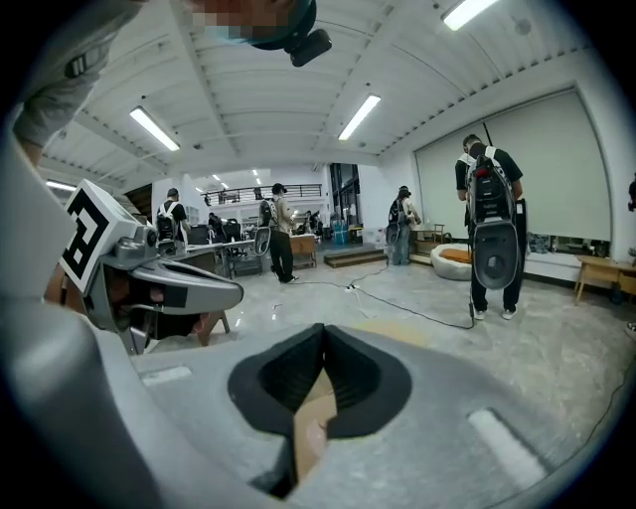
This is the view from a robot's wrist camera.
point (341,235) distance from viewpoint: 18.4 feet.
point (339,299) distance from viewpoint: 5.8 feet.
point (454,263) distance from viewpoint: 5.7 feet.
